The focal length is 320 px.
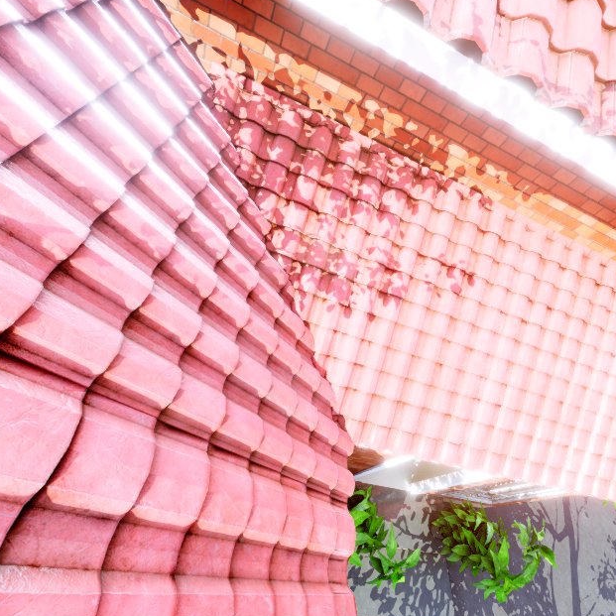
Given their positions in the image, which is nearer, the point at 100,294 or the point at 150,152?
the point at 100,294

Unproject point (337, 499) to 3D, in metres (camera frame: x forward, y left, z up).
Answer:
(3.04, -0.29, -1.84)

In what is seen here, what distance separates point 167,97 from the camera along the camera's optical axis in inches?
92.2

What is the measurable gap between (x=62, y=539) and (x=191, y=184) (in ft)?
7.04

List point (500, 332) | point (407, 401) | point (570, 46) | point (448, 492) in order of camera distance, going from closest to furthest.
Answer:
point (570, 46) < point (407, 401) < point (500, 332) < point (448, 492)

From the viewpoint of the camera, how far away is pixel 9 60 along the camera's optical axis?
1515 mm

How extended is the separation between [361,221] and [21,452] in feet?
10.1

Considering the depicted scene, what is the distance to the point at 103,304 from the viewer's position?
1.58 m

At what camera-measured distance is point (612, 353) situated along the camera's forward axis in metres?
4.39

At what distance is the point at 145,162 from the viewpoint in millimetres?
1962

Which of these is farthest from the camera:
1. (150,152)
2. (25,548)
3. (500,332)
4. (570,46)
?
(500,332)

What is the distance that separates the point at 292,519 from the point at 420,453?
2.08 m

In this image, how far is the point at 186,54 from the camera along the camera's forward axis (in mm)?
2752

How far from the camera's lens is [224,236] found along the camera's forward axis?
2492 millimetres

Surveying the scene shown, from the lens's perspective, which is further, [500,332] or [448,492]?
[448,492]

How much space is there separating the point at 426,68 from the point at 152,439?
3.03 metres

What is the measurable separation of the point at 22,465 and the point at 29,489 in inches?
3.6

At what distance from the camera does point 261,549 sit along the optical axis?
2.02 meters

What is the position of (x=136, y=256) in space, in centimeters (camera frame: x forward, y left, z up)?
(182, 98, 30)

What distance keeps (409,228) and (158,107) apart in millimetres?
2604

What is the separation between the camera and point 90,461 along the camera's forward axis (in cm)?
128

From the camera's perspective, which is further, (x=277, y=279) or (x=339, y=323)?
(x=339, y=323)

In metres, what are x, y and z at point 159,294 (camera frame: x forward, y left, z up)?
(1.81, 0.85, 0.08)
